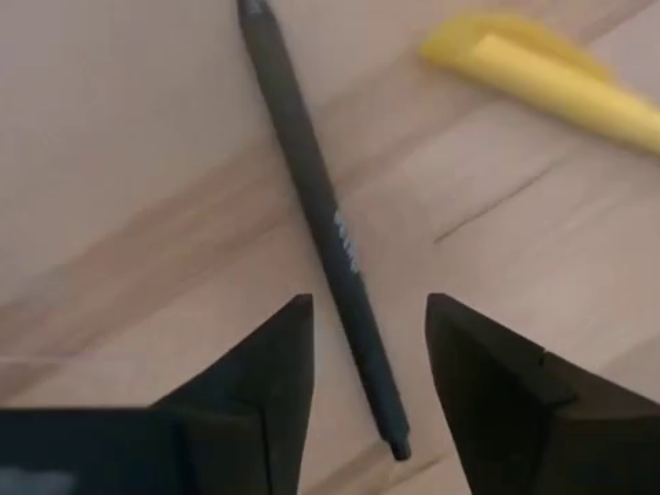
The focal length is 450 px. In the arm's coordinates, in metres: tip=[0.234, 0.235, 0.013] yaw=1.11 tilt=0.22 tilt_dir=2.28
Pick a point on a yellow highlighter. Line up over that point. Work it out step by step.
Yellow highlighter: at (495, 47)
Going straight down, the gripper lands at: (355, 303)
Offset right in the picture ≈ 0.032 m
Offset up in the picture ≈ 0.066 m
Picture right, in the arm's axes = (cos(yaw), sin(yaw)) = (cos(1.11), sin(1.11)) = (0.445, 0.896)
Picture up, in the arm's axes = (-sin(yaw), cos(yaw)) = (-0.896, 0.445)
Move = offset right · picture right + offset up · picture up = 0.032 · (0.445, 0.896) + 0.066 · (-0.896, 0.445) = (-0.045, 0.058) m
New position = tip + move = (0.234, 0.235) + (-0.045, 0.058) = (0.189, 0.293) m
Distance to move = √((-0.045)² + 0.058²) = 0.073 m
Already lined up (within 0.02 m)? 0.073 ≥ 0.02, so no
